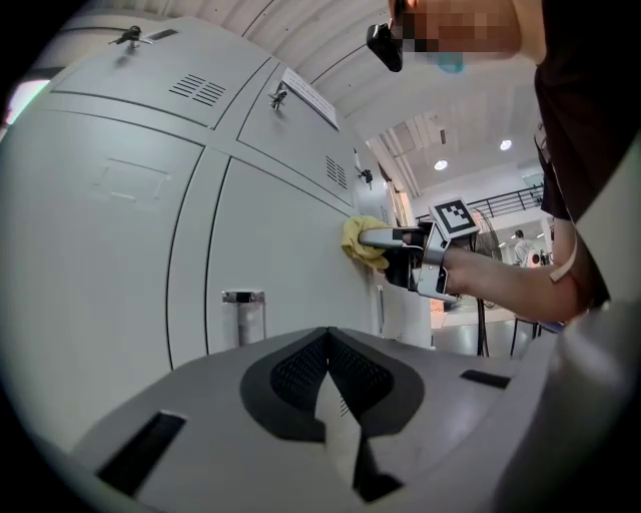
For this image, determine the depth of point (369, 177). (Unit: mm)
393 millimetres
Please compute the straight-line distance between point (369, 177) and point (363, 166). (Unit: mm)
117 millimetres
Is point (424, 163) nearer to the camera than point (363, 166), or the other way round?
Point (363, 166)
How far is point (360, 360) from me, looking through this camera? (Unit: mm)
72 millimetres
